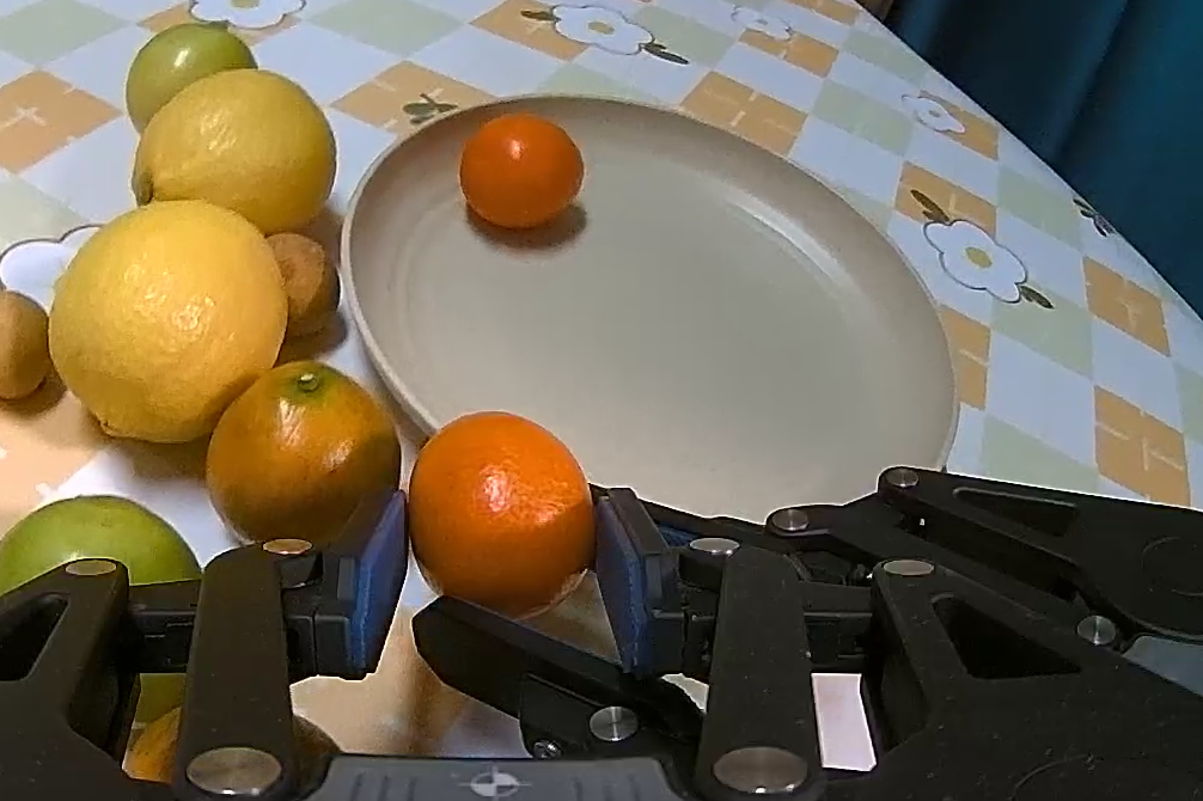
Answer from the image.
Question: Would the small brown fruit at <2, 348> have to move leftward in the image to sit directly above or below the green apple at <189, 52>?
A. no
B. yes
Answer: A

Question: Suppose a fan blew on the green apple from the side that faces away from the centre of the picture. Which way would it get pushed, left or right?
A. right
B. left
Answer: A

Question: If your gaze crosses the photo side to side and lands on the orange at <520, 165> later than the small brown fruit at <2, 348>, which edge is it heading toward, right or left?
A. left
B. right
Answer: B

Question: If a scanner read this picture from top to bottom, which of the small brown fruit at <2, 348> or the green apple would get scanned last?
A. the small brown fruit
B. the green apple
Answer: A

